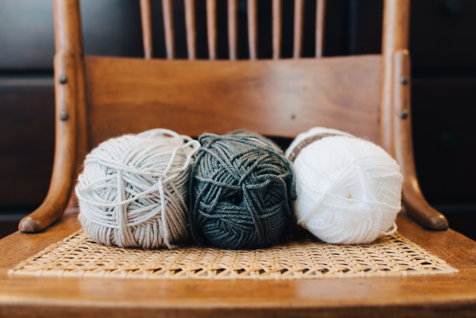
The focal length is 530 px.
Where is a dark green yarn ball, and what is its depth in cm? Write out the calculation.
Pixel: (240, 191)
Endpoints: (239, 130), (242, 248)
Span in pixels = √((242 - 239)² + (248 - 130)²) = 118 px
True span ≈ 9.3 cm
Depth = focal length × true span / span in pixels = 530 × 9.3 / 118 = 41.8 cm
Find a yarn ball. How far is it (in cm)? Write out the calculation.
Pixel: (137, 190)
Endpoints: (95, 241), (181, 136)
Span in pixels = √((181 - 95)² + (241 - 136)²) = 136 px
True span ≈ 10.8 cm
Depth = focal length × true span / span in pixels = 530 × 10.8 / 136 = 42.1 cm
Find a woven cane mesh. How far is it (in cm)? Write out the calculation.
Pixel: (233, 261)
Endpoints: (10, 271), (443, 261)
Span in pixels = √((443 - 10)² + (271 - 261)²) = 433 px
True span ≈ 31.9 cm
Depth = focal length × true span / span in pixels = 530 × 31.9 / 433 = 39.0 cm
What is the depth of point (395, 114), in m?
0.553
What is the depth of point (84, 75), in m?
0.558
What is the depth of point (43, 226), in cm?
46.8
